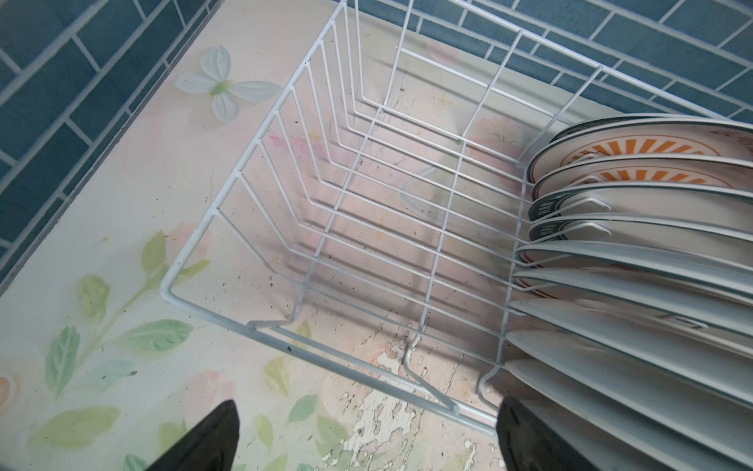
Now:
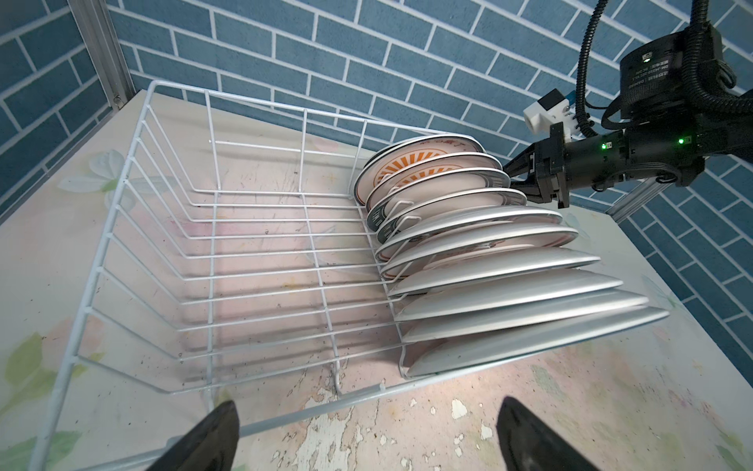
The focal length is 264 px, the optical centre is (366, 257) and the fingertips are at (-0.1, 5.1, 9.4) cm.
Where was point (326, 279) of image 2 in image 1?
[446, 247]
